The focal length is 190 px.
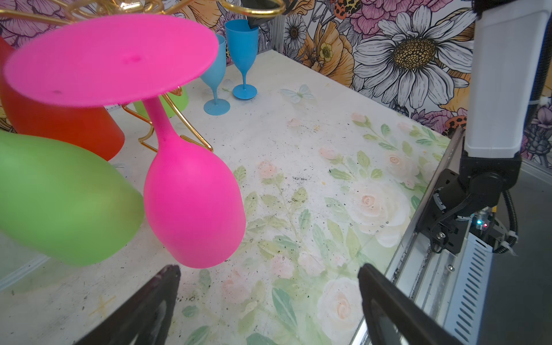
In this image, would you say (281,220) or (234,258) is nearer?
(234,258)

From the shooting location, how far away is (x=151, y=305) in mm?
74

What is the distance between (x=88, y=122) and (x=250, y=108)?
1.310ft

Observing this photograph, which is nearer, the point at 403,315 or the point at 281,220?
the point at 403,315

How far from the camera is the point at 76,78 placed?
2.70 inches

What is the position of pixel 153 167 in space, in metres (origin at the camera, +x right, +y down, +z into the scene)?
(-0.076, 0.001, 0.129)

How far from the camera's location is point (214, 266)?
1.027ft

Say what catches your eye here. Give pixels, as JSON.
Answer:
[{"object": "pink wine glass", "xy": [191, 203]}]

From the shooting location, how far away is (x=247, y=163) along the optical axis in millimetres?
448

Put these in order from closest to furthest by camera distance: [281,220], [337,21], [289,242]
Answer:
[289,242] < [281,220] < [337,21]

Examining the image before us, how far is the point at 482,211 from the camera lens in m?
0.398

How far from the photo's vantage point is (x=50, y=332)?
0.835 feet

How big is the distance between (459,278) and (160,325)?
1.493 ft

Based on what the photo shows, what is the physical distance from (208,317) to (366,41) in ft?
2.640

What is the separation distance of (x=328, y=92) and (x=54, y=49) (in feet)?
2.192

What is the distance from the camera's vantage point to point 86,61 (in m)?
0.076

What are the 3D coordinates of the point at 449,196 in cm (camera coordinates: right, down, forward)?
(35.1, 5.5, 37.7)

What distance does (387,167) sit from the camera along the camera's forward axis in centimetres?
46.5
